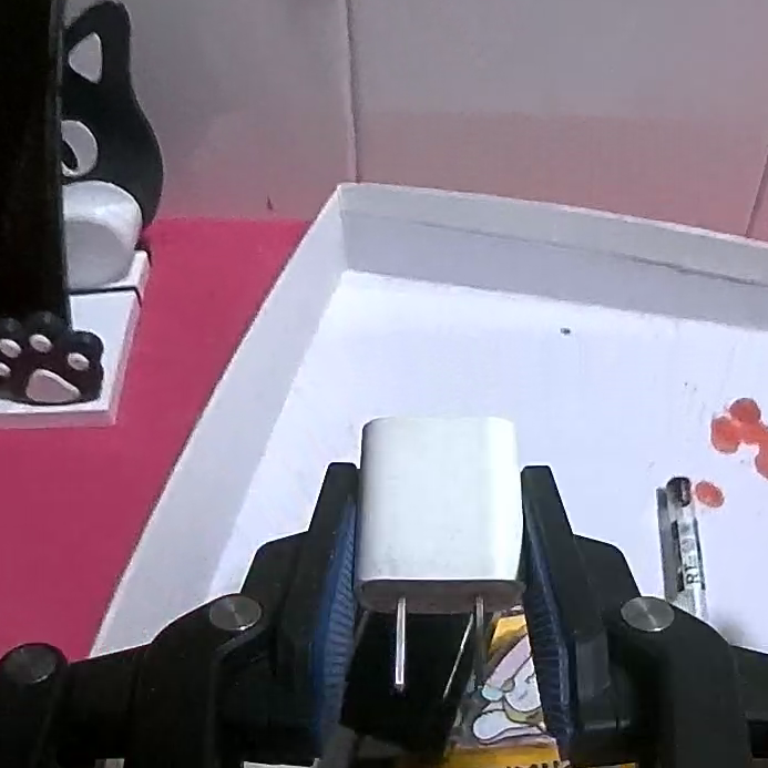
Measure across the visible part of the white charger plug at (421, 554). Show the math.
Actual size ≈ 2.4 cm
Opposite edges: (357, 554), (520, 554)
Size in pixels = 520 − 357 = 163 px
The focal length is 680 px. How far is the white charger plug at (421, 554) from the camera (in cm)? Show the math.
Distance = focal length × actual size / size in pixels = 680 × 2.4 / 163 = 10.0 cm
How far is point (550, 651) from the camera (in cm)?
7.7
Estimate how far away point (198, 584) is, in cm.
17.5
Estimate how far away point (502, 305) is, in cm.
27.5
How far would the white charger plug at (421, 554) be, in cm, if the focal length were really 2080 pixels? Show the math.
Distance = focal length × actual size / size in pixels = 2080 × 2.4 / 163 = 30.6 cm
